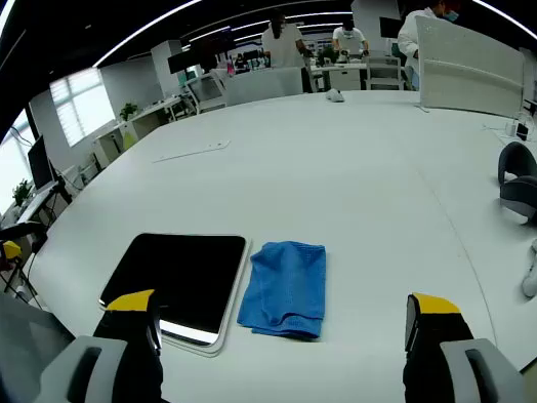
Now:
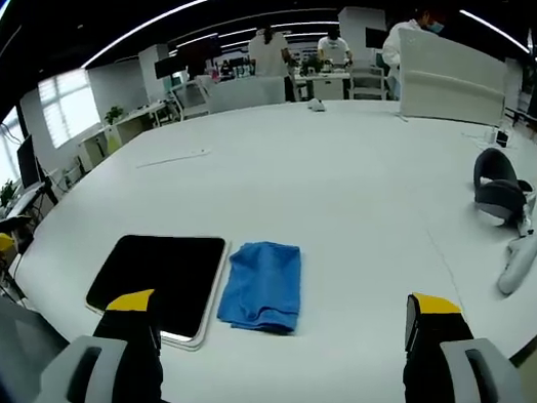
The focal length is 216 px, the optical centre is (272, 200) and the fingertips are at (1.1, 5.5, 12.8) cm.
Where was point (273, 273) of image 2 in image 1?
[297, 275]
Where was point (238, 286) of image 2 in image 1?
[259, 289]
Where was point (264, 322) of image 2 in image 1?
[289, 329]
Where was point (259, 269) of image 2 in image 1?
[283, 271]
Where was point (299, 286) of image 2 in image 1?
[325, 289]
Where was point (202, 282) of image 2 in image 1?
[222, 284]
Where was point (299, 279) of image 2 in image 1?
[325, 281]
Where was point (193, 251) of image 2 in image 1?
[211, 250]
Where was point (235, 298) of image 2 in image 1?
[257, 302]
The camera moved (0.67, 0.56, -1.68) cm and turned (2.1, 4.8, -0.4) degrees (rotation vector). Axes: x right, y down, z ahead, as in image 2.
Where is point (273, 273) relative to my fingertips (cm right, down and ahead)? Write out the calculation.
In image 1: (297, 275)
Lens distortion: small
Corrected for the turn = (297, 275) rotated by (-2.1, -4.8, 0.4) degrees = (278, 284)
Disparity in y = 284 - 273 = 11 px
Pixels from centre = 284 - 200 = 84 px
Depth = (focal length * move down - pixels from centre * move ahead) / disparity = (216 * 0.56 - 84 * (-1.68)) / 11 = (120.96 - (-141.12)) / 11 = 262.08 / 11 = 23.8 cm
Right of the camera ≈ 0.1 cm
Down from the camera ≈ 8.4 cm
Offset = (right, down, depth) - fingertips = (0.1, 8.4, 23.8) - (1.1, 5.5, 12.8) = (-1.0, 2.9, 11.0) cm
Between the fingers? no
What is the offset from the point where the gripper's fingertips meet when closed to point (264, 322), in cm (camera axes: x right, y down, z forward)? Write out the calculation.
In image 1: (289, 329)
Lens distortion: too large to triangulate
Estimated depth ≈ 18.1 cm
Right of the camera ≈ -0.7 cm
Down from the camera ≈ 11.6 cm
Offset = (right, down, depth) - fingertips = (-0.7, 11.6, 18.1) - (1.1, 5.5, 12.8) = (-1.8, 6.1, 5.3) cm
Between the fingers? no
